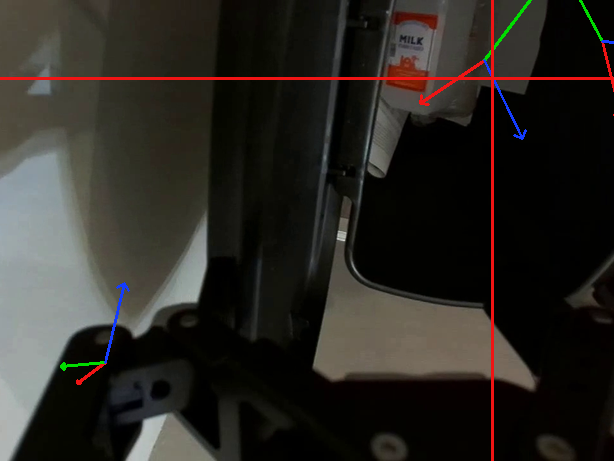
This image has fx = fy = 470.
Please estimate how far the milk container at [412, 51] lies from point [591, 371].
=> roughly 648mm
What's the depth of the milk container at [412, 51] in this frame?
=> roughly 671mm
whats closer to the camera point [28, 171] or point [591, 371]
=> point [591, 371]
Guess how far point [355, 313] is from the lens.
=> roughly 815mm
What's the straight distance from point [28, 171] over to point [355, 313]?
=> roughly 698mm
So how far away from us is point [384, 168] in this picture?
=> roughly 715mm
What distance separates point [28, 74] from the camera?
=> roughly 150mm
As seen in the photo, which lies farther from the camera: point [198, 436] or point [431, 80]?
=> point [431, 80]
